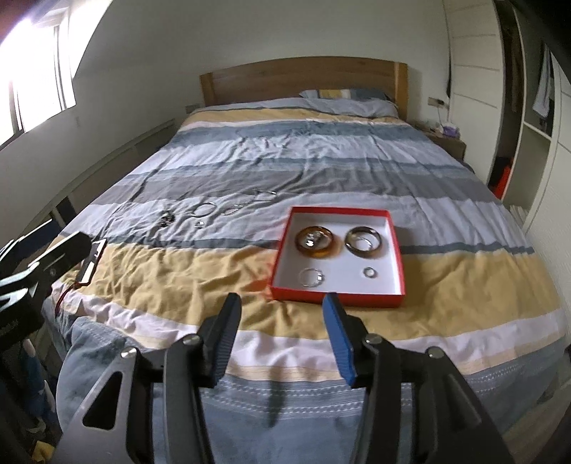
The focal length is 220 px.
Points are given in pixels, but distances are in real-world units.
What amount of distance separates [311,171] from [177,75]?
6.705 ft

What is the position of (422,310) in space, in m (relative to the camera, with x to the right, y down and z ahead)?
(0.220, 0.110, 0.282)

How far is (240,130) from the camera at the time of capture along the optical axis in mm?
1189

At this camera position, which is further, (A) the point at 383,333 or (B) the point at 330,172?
(B) the point at 330,172

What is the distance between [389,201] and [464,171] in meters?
0.480

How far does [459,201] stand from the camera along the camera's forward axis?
45.6 cm

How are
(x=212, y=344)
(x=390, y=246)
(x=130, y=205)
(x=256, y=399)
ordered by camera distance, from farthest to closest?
(x=130, y=205) > (x=390, y=246) > (x=256, y=399) > (x=212, y=344)

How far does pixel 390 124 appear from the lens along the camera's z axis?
111.6cm

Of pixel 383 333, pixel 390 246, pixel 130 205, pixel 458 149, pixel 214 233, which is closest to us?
pixel 383 333

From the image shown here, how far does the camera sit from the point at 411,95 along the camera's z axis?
1390 millimetres

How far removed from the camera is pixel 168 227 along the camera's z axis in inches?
20.05

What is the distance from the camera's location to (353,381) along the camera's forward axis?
0.210 ft

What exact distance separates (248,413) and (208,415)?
5.5 centimetres

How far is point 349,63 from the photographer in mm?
1307

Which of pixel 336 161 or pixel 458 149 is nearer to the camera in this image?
pixel 336 161

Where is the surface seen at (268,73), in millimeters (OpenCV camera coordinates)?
(-117, -1435, 1481)

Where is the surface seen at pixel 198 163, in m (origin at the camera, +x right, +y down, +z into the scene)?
(-0.350, -0.319, 0.825)

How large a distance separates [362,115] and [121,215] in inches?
61.07

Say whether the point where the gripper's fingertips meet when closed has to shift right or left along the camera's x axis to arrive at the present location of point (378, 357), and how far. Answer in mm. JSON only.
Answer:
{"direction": "right", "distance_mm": 34}

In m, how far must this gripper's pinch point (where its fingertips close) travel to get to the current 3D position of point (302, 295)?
0.191

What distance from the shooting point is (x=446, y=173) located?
1.922 ft

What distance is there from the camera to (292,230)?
0.443m

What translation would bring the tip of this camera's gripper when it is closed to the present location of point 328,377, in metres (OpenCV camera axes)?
(0.055, 0.132, 0.098)

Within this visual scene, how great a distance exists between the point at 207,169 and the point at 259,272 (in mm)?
553

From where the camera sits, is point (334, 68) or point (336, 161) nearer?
point (336, 161)

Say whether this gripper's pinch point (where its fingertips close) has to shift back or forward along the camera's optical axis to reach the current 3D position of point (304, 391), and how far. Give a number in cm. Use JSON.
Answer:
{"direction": "forward", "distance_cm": 9.0}

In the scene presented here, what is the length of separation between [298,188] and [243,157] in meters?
0.350
